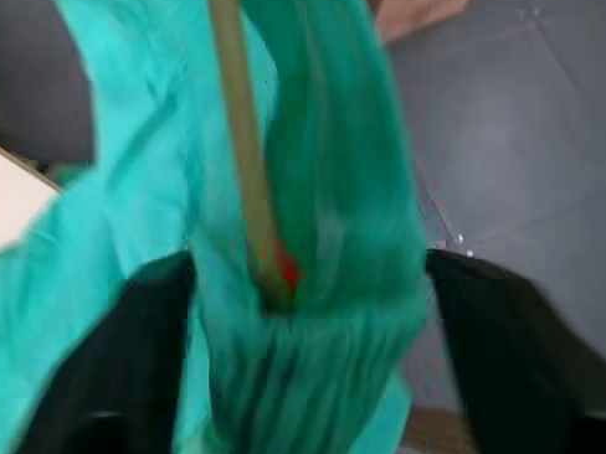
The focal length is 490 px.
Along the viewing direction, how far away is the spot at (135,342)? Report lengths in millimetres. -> 71 mm
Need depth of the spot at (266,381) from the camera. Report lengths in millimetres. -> 81 mm
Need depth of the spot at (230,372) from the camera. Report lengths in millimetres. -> 80 mm
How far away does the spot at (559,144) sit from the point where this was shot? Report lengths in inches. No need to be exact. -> 42 in
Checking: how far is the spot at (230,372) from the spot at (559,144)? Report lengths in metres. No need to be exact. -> 1.14 m
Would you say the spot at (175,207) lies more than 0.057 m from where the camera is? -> yes
